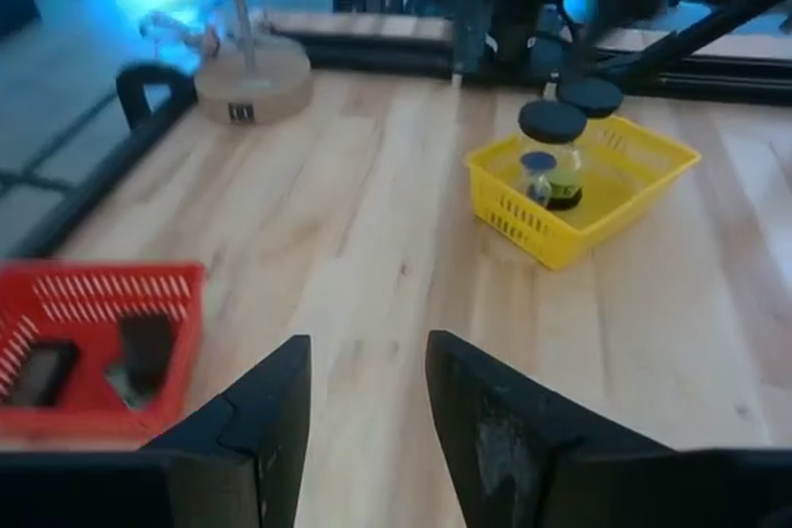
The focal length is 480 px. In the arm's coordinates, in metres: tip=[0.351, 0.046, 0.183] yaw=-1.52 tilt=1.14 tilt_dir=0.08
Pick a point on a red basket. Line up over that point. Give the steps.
Red basket: pixel (44, 299)
Spot straight below the gripper: below the image
Offset right in the image ≈ -0.226 m
Offset up in the image ≈ 0.162 m
Image right, in the arm's axes = (cos(yaw), sin(yaw)) = (cos(-1.52), sin(-1.52)) = (0.051, -0.999)
Image up, in the arm's axes = (-sin(yaw), cos(yaw)) = (0.999, 0.051)
Move = offset right × image right + offset up × image up = -0.226 × (0.051, -0.999) + 0.162 × (0.999, 0.051) = (0.150, 0.234) m
Target = tip + move = (0.351, 0.046) + (0.150, 0.234) = (0.501, 0.280) m
Length of the move = √(0.150² + 0.234²) = 0.278 m
Lined up already (within 0.02 m)? 0.278 ≥ 0.02, so no
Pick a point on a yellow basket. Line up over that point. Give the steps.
Yellow basket: pixel (635, 160)
Spot straight below the gripper: below the image
Offset right in the image ≈ 0.244 m
Offset up in the image ≈ 0.290 m
Image right, in the arm's axes = (cos(yaw), sin(yaw)) = (cos(-1.52), sin(-1.52)) = (0.051, -0.999)
Image up, in the arm's axes = (-sin(yaw), cos(yaw)) = (0.999, 0.051)
Move = offset right × image right + offset up × image up = 0.244 × (0.051, -0.999) + 0.290 × (0.999, 0.051) = (0.302, -0.229) m
Target = tip + move = (0.351, 0.046) + (0.302, -0.229) = (0.653, -0.183) m
Length of the move = √(0.302² + (-0.229)²) = 0.379 m
Lined up already (within 0.02 m)? 0.379 ≥ 0.02, so no
